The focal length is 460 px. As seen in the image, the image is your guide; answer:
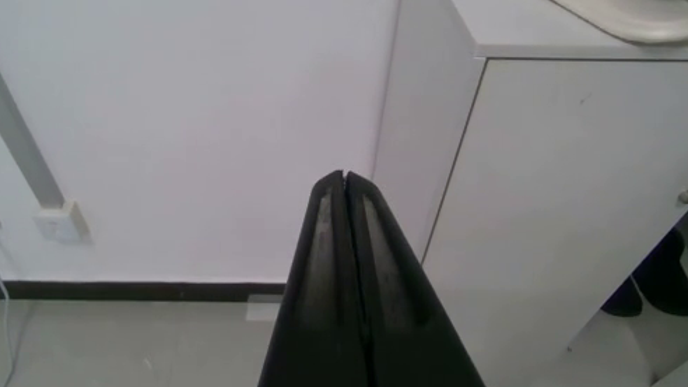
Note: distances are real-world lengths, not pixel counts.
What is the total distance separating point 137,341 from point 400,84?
75.3 cm

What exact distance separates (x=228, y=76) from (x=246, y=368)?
0.581 m

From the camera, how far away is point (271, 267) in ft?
3.006

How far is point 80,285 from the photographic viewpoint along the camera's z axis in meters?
0.922

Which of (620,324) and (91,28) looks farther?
(620,324)

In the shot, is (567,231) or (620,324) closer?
(567,231)

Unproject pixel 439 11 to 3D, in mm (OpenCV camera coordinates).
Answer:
(77, -148, 384)

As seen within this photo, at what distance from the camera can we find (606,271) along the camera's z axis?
50.9 centimetres

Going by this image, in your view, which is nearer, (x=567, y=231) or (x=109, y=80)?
(x=567, y=231)

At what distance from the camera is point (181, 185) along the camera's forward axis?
29.30 inches

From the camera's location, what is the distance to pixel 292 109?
0.654m

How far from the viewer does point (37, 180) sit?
702 mm

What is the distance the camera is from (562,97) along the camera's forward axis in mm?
327

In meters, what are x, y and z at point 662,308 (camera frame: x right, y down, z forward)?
(0.437, 0.159, 0.663)

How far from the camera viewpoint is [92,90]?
2.014 ft

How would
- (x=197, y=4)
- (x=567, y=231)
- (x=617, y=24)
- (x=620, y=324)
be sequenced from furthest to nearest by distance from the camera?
(x=620, y=324), (x=197, y=4), (x=567, y=231), (x=617, y=24)

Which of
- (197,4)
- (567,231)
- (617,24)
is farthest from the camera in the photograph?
(197,4)

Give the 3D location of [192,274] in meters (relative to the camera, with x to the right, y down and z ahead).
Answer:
(-0.312, 0.166, 0.917)

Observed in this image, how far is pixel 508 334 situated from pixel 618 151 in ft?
1.015

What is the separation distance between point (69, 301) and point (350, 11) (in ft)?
2.817

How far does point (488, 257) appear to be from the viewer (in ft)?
1.514

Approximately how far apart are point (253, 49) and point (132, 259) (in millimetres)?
523
